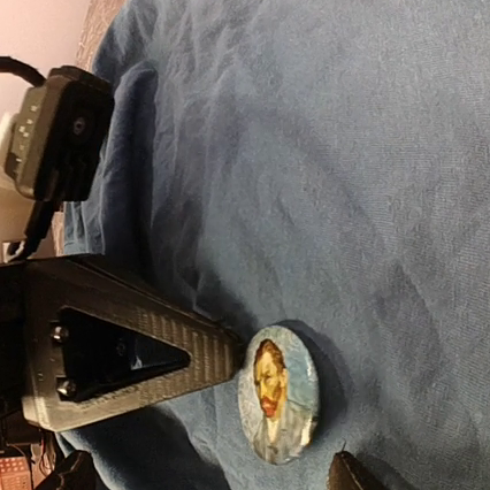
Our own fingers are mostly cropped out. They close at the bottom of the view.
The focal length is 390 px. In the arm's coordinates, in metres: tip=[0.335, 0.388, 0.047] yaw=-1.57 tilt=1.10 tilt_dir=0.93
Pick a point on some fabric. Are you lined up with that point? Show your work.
Fabric: at (354, 171)
Going straight down, the gripper lands at: (292, 451)
Offset right in the image ≈ 0.025 m
Offset up in the image ≈ 0.078 m
Image right, in the arm's axes = (cos(yaw), sin(yaw)) = (cos(-1.57), sin(-1.57)) = (0.001, -1.000)
Image up, in the arm's axes = (-sin(yaw), cos(yaw)) = (1.000, 0.001)
Move = offset right × image right + offset up × image up = 0.025 × (0.001, -1.000) + 0.078 × (1.000, 0.001) = (0.078, -0.025) m
Target = tip + move = (0.335, 0.388) + (0.078, -0.025) = (0.413, 0.363) m
Distance to move = √(0.078² + (-0.025)²) = 0.082 m
Lined up (within 0.02 m)? 0.082 ≥ 0.02, so no
